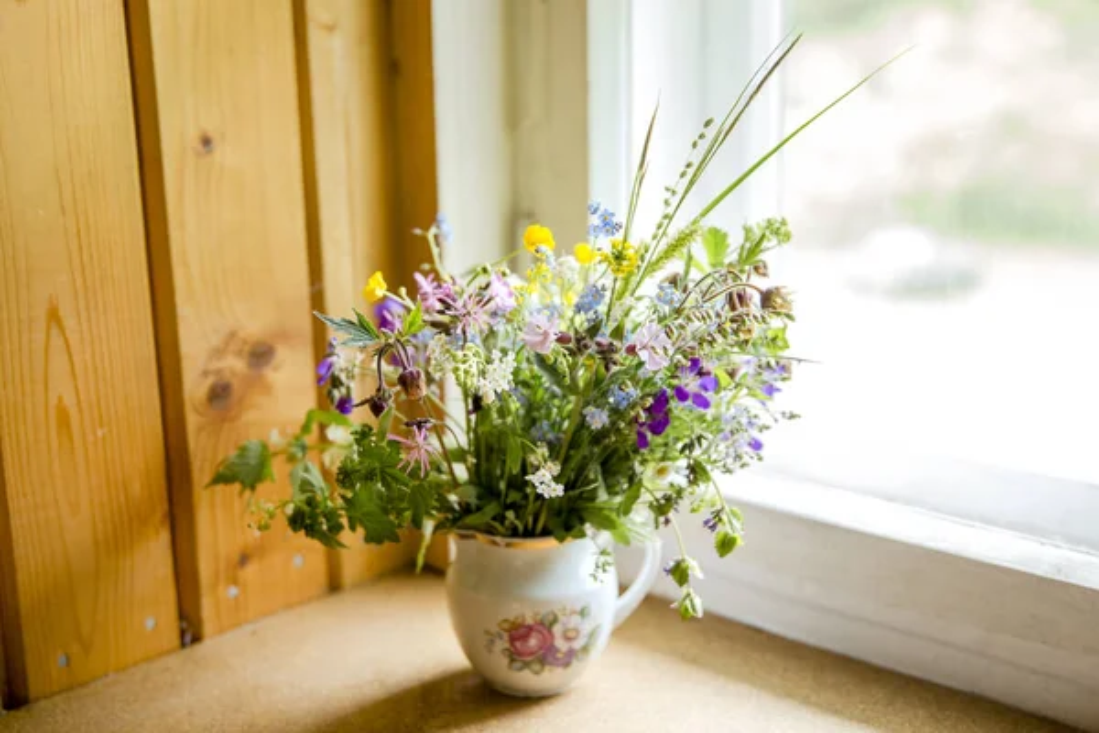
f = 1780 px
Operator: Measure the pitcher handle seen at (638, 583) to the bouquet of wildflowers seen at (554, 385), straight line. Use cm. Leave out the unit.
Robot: 14.1
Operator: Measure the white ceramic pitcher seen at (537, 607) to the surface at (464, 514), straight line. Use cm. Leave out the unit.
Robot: 6.5
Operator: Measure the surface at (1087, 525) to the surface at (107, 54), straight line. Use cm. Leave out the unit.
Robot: 61.2
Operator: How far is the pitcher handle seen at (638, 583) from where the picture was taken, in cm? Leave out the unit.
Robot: 100.1
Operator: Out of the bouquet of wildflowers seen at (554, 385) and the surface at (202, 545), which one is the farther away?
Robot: surface at (202, 545)
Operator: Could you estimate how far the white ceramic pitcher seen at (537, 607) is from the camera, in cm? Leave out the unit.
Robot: 95.7
